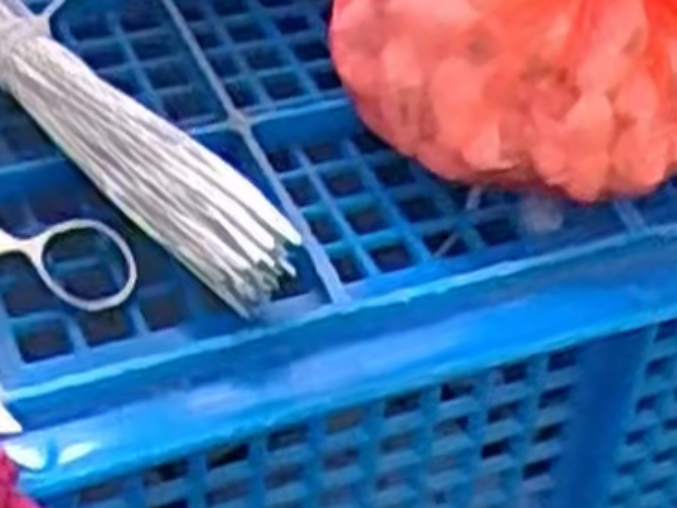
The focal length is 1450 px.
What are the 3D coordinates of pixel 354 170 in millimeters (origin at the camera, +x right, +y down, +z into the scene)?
(5, -26, 453)

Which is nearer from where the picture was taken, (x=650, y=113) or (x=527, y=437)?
(x=650, y=113)

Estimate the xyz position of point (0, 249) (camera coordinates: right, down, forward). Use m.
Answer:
(-0.092, -0.001, 0.401)

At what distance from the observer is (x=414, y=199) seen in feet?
1.447

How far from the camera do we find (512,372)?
0.423 m

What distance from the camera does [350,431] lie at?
0.411 m

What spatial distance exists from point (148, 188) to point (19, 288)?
4.4 cm

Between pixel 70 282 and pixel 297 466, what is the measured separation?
0.081 metres

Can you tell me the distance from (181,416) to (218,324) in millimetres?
29

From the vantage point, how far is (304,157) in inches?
17.68

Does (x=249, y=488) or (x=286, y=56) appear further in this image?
(x=286, y=56)

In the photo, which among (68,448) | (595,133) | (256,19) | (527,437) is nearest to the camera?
(68,448)

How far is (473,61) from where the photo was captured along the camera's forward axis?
0.405 metres

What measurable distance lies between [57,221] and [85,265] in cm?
1.9

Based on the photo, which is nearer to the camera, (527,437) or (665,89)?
(665,89)

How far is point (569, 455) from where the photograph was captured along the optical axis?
0.464 metres

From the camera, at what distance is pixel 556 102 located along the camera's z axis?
0.411m

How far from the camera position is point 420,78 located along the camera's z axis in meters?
0.408

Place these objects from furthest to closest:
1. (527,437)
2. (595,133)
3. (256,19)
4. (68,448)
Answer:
(256,19) > (527,437) > (595,133) > (68,448)

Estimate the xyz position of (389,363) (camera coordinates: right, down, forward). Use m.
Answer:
(0.013, 0.029, 0.385)

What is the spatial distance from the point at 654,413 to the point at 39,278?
0.202 m

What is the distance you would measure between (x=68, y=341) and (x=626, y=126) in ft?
0.535

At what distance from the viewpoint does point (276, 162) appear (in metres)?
0.443
